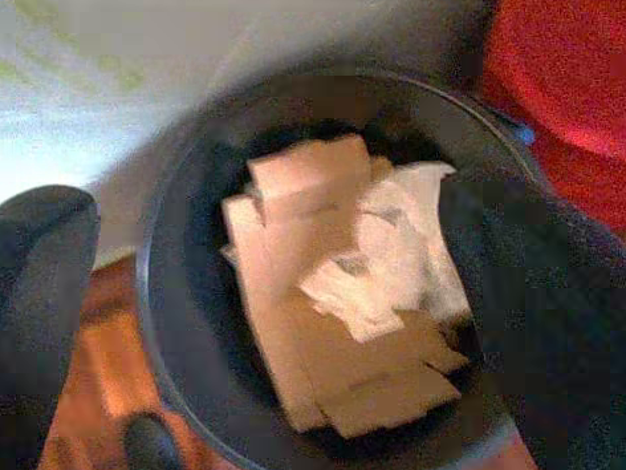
How far is the spot at x=149, y=227 from me, looking through this camera?
A: 80 centimetres B: 38 centimetres

B

Can you tell me which is farther away, the crumpled paper located at x=375, y=279 or the spot at x=593, y=73?
A: the spot at x=593, y=73 B: the crumpled paper located at x=375, y=279

B

distance the crumpled paper located at x=375, y=279 and the spot at x=525, y=440
A: 23 centimetres B: 36 centimetres C: 55 centimetres

B

I want the one farther from the camera, the spot at x=525, y=440 or the spot at x=288, y=304.
A: the spot at x=288, y=304 B: the spot at x=525, y=440

A

What is the depth value of the spot at x=588, y=392?
A: 7 centimetres B: 27 centimetres C: 13 centimetres

A

